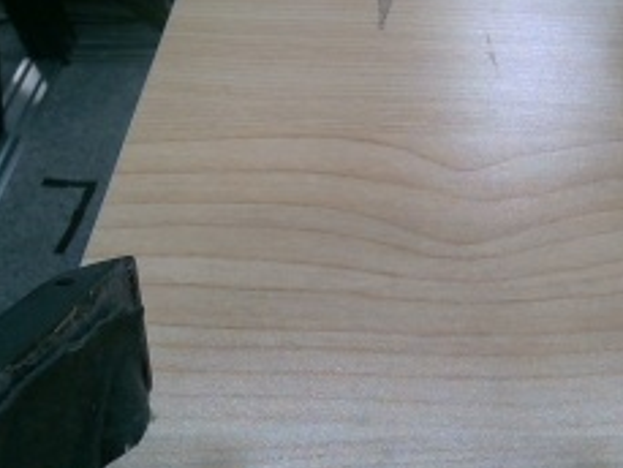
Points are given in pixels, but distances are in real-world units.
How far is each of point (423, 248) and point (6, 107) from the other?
134.5cm

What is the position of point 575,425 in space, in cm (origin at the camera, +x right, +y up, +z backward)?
(5.2, -3.8, -11.0)

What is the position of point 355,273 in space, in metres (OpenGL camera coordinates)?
(0.010, -0.009, -0.137)

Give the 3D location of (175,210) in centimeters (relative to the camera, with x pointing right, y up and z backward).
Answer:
(-3.3, 0.5, -15.1)

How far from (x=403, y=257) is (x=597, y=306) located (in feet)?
0.150

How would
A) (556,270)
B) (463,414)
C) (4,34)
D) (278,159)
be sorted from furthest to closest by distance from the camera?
(4,34), (278,159), (556,270), (463,414)

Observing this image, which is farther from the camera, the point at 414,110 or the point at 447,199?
the point at 414,110

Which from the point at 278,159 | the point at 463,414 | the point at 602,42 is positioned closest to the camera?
the point at 463,414

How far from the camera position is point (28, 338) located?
69 millimetres

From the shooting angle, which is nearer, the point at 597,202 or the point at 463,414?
the point at 463,414

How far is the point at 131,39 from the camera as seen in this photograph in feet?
4.798

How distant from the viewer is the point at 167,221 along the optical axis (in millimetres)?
149

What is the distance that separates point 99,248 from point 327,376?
0.064m

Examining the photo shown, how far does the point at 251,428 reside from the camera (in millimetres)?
115

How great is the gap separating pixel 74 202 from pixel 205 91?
1.041m

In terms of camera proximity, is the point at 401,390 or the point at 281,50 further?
the point at 281,50

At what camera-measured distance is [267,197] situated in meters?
0.153

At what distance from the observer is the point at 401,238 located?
0.143 meters

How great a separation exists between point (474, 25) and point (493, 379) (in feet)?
0.423

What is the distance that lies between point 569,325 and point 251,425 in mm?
72

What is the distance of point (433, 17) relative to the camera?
7.92 inches

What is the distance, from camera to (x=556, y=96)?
6.81 inches

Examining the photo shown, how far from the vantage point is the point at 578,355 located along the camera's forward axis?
0.120 metres
